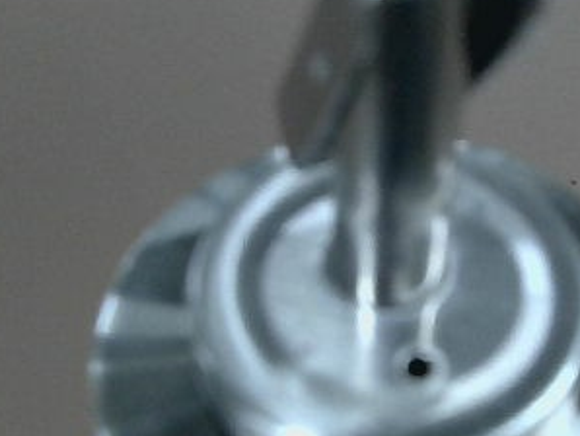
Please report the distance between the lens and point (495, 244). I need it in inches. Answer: Looks like 3 in.
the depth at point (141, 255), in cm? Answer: Looks like 8 cm.
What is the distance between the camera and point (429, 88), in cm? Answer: It's roughly 5 cm from the lens.
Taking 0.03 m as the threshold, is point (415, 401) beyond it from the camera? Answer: yes
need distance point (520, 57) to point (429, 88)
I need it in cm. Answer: I'd say 30 cm.
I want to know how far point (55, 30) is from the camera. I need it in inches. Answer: I'd say 15 in.
